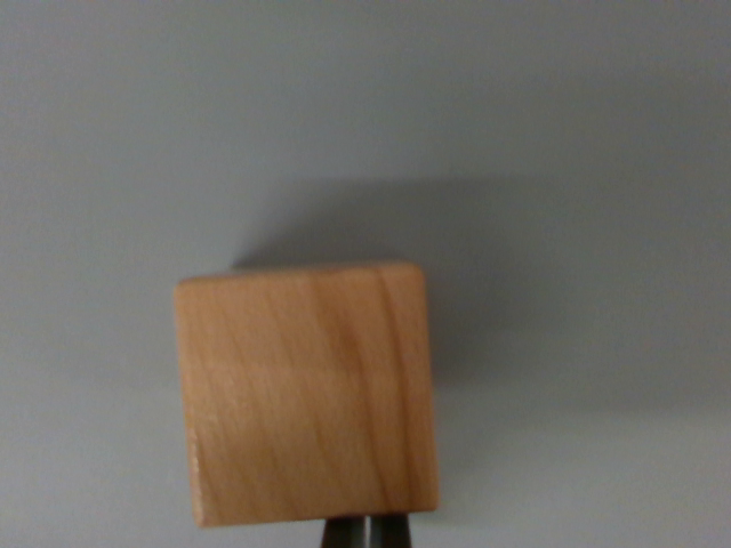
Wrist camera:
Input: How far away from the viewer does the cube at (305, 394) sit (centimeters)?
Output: about 12.1 cm
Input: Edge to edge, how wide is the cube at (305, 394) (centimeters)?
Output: about 4.3 cm
